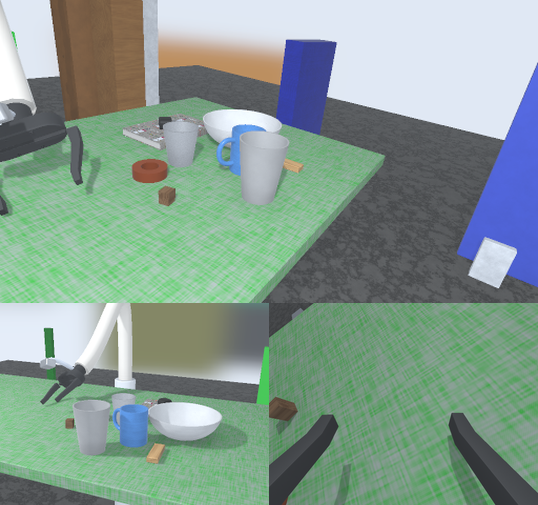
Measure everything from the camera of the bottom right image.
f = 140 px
<question>Which side would I find the block near (282, 409) on relative to my fingers, left or right?</question>
<answer>left</answer>
<question>The block near (282, 409): how far in front of the fingers, along the direction the hand points?</question>
<answer>55 mm</answer>
